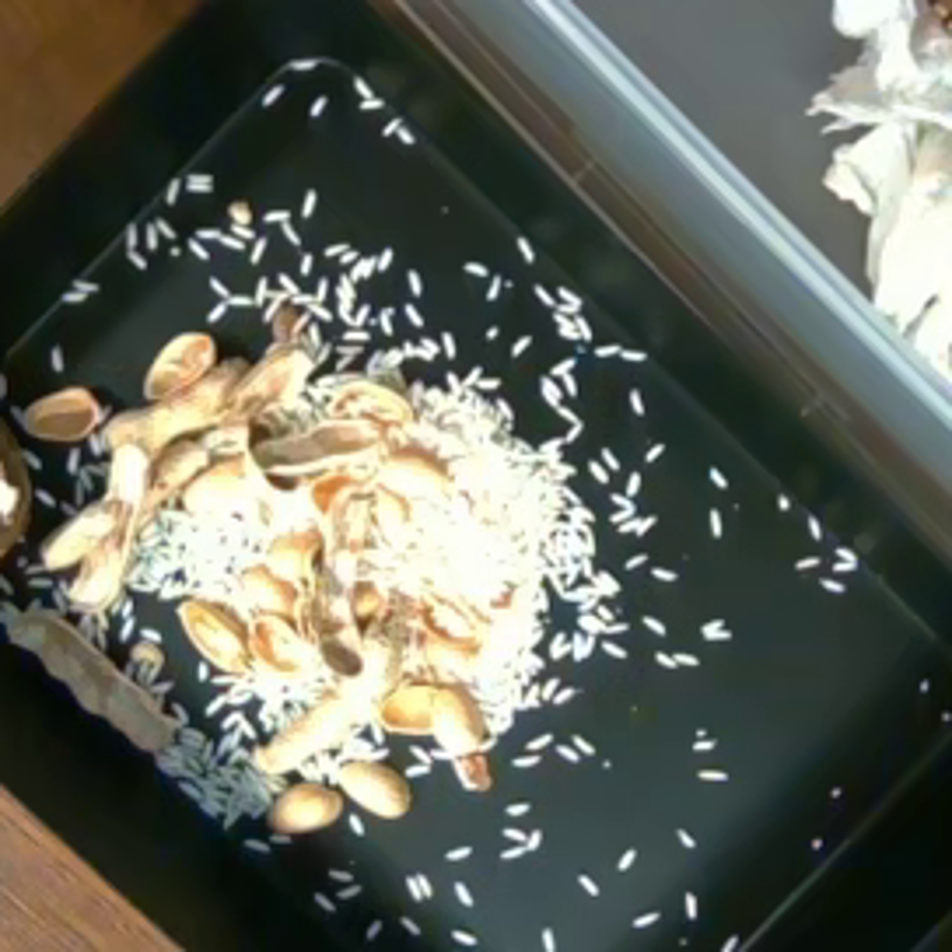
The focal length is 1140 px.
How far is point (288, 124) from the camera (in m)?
0.293
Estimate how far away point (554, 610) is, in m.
0.297
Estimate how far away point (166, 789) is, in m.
0.292
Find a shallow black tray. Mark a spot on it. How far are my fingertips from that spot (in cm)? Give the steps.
Where the fingertips would meet: pixel (540, 840), depth ~ 9.5 cm
Shallow black tray: pixel (876, 701), depth ~ 30.2 cm
Forward = object depth - fingertip depth = 30.2 - 9.5 = 20.7 cm
Right of the fingertips ~ 8.8 cm
Down from the fingertips ~ 3.7 cm
Total distance = sqrt(forward**2 + right**2 + down**2) = sqrt(20.7**2 + 8.8**2 + 3.7**2) = 22.8 cm
